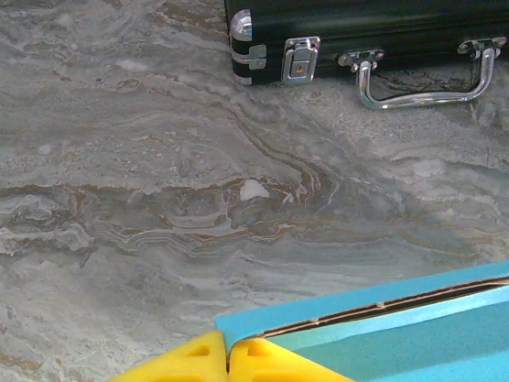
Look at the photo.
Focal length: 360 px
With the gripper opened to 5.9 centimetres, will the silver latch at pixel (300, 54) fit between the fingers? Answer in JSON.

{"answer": true}

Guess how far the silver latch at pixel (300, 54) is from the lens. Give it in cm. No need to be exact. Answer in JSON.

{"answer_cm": 27}

